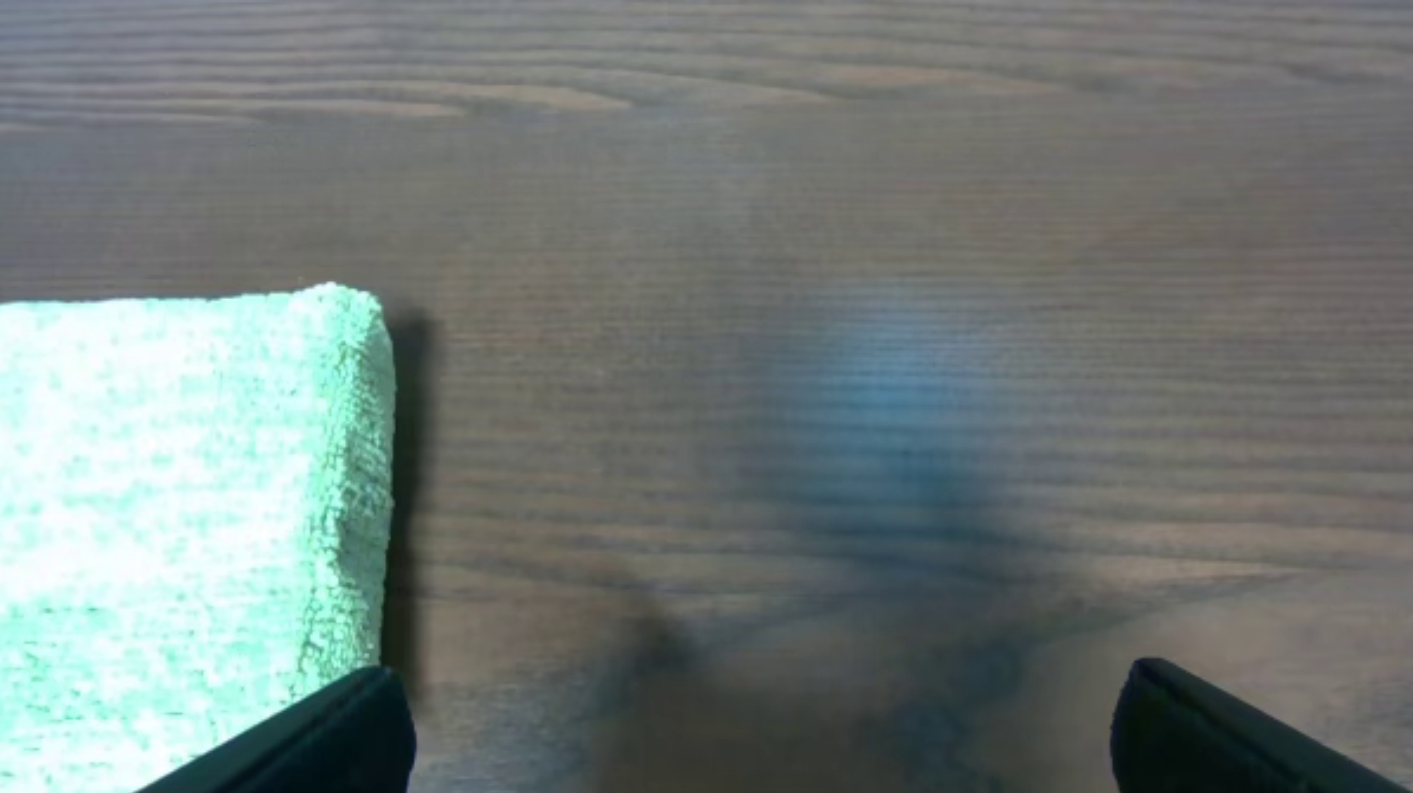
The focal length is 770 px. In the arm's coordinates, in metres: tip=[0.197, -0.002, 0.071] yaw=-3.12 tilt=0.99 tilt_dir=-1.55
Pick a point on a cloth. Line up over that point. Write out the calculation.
Cloth: at (188, 413)
Spot straight below the gripper: (746, 776)
Gap right in the image: about -0.125 m
Gap up in the image: about 0.069 m
Image right, in the arm's axes = (cos(yaw), sin(yaw)) = (cos(-3.12), sin(-3.12)) = (-1.000, -0.022)
Image up, in the arm's axes = (-sin(yaw), cos(yaw)) = (0.022, -1.000)
Move = gap right * image right + gap up * image up = -0.125 * (-1.000, -0.022) + 0.069 * (0.022, -1.000) = (0.127, -0.066) m
New position = tip + move = (0.197, -0.002) + (0.127, -0.066) = (0.324, -0.068) m
Distance to move = sqrt(0.127^2 + (-0.066)^2) = 0.143 m
Lined up already (within 0.02 m)? 0.143 >= 0.02, so no
